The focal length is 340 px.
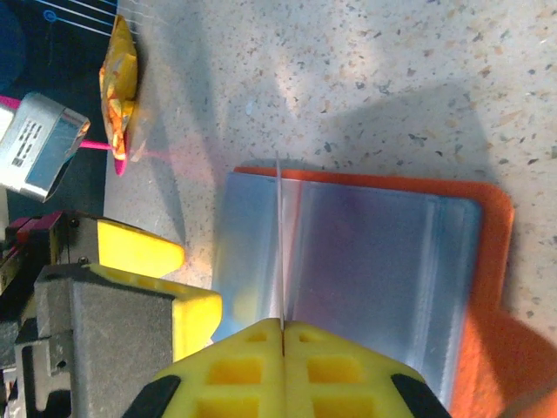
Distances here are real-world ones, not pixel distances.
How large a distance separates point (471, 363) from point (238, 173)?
142mm

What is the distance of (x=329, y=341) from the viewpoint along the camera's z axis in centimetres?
7.6

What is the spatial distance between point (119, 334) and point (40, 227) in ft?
0.294

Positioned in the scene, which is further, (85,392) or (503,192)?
(85,392)

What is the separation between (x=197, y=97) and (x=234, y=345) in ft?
0.725

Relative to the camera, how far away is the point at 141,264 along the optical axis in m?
0.240

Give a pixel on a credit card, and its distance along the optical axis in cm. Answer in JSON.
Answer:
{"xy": [280, 235], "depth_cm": 15.5}

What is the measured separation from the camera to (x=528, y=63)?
0.083 m

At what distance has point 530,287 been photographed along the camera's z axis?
0.265ft

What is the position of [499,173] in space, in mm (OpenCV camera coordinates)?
(57, -10, 88)

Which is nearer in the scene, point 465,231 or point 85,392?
point 465,231

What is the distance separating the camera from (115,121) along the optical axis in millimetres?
412

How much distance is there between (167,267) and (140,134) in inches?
8.20

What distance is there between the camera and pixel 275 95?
17.3 cm

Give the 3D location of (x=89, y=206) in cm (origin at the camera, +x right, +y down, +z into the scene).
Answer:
(-34.1, -1.0, 60.6)

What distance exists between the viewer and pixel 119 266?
0.233m

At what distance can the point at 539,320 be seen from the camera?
0.079 m

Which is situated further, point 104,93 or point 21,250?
point 104,93

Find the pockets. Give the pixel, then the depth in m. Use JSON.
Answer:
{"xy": [374, 261], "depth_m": 0.111}
